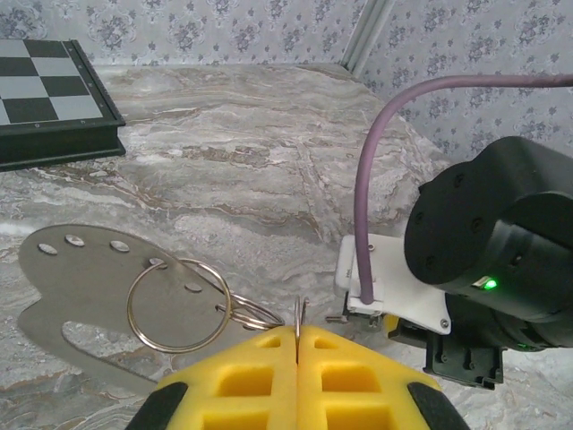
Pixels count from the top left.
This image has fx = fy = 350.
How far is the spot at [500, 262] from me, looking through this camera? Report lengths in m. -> 0.132
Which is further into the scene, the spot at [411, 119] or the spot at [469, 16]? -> spot at [411, 119]
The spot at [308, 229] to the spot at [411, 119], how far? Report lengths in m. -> 0.517
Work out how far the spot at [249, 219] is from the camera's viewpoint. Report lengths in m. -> 0.399
